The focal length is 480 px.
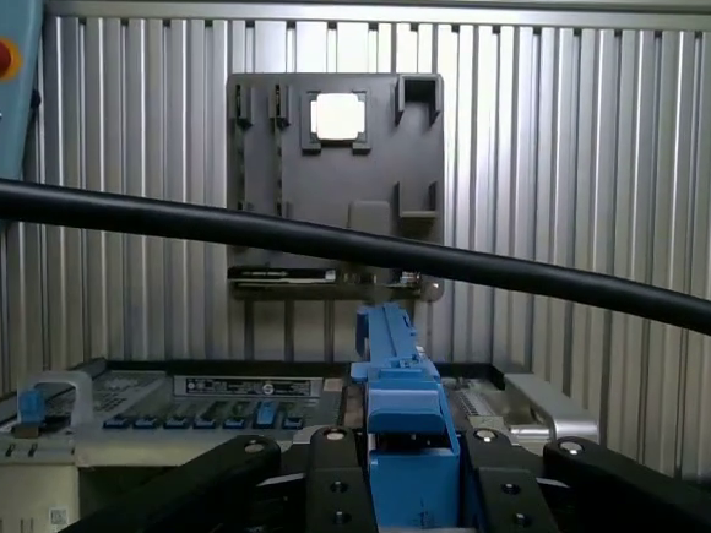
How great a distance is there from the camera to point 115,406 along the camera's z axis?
37.1 centimetres

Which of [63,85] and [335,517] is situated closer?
[335,517]

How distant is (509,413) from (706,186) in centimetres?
32.9

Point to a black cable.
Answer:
(337,238)

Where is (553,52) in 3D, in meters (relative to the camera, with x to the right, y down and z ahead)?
(0.194, -0.210, 0.470)

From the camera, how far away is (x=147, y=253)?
1.546ft

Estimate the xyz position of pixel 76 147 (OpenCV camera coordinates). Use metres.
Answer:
(-0.269, -0.115, 0.467)

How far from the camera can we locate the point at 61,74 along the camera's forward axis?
465mm

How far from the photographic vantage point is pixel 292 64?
0.468m

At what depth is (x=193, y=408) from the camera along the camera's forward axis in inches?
15.48

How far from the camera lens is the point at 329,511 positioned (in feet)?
0.258

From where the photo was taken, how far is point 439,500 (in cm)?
10.7

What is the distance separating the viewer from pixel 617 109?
474 millimetres

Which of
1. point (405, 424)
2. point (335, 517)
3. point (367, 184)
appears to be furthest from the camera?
point (367, 184)

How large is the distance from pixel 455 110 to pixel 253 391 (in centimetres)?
33.5

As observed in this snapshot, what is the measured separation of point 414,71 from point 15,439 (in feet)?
1.438

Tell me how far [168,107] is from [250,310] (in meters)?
0.212

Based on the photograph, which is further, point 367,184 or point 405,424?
point 367,184
